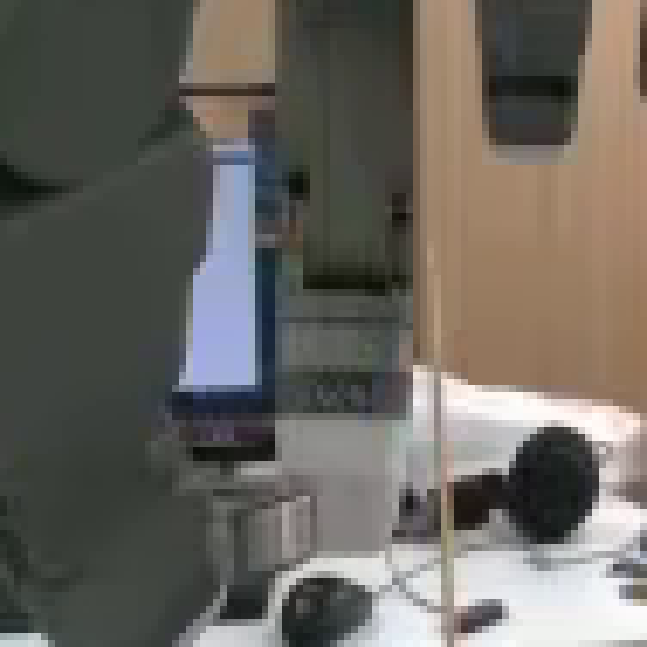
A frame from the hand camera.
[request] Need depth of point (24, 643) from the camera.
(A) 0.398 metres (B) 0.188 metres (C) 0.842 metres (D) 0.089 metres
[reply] C
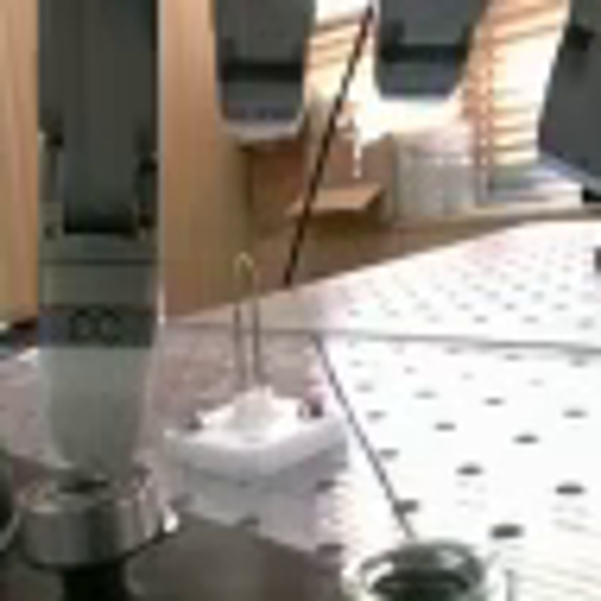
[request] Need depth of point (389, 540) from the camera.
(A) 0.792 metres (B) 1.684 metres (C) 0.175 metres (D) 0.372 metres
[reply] C
